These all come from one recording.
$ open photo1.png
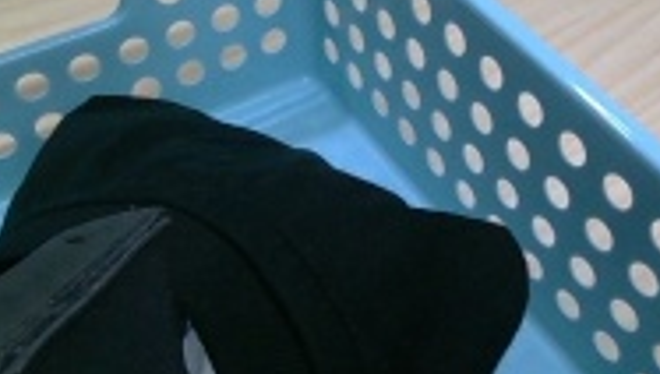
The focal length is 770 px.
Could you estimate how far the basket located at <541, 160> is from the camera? 18.4cm.
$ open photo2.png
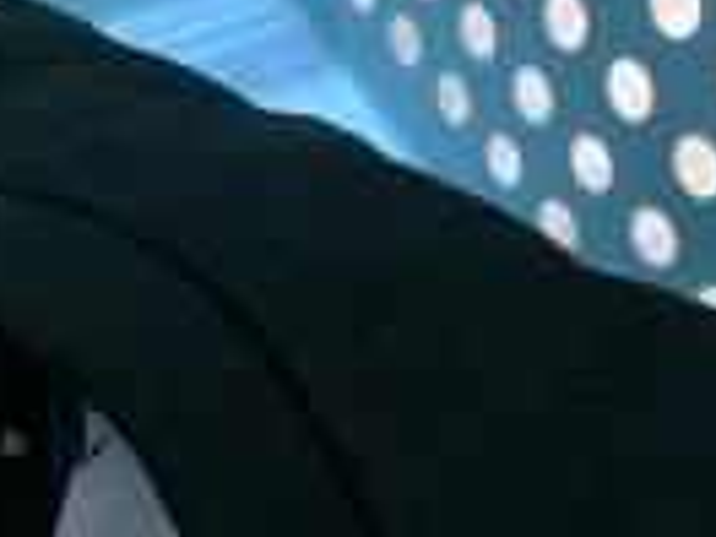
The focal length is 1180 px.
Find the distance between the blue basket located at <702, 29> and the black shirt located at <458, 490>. 8.7cm.
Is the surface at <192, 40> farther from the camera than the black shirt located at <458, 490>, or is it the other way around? The surface at <192, 40>.
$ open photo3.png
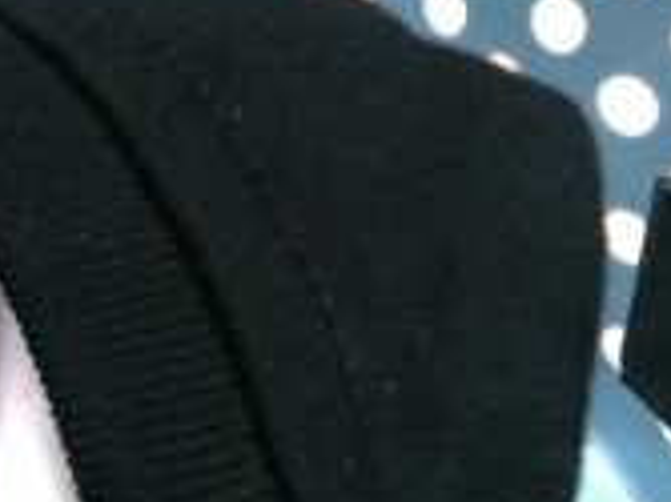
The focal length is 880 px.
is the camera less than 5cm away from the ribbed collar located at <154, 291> No.
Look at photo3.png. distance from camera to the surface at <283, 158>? 7.0cm.
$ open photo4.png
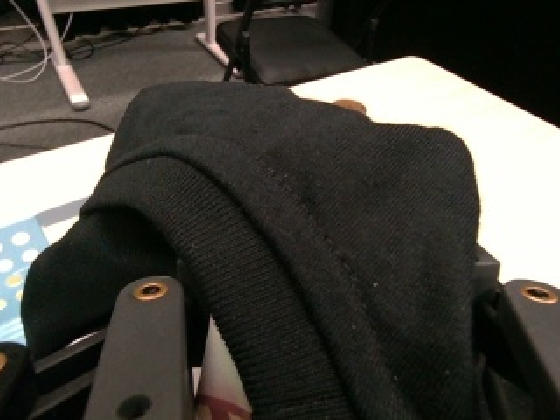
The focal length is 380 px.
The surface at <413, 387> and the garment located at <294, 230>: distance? 3.4cm.
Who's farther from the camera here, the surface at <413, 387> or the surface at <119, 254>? The surface at <119, 254>.
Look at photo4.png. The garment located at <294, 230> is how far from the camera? 6.8cm.
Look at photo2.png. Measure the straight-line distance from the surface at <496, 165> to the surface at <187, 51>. 6.9cm.
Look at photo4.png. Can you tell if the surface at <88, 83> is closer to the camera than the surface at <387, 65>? No.
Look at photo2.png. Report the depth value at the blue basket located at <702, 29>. 15.2cm.
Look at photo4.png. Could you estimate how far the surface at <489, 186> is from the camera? 43.5cm.
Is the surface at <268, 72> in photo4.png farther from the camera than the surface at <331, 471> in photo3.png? Yes.
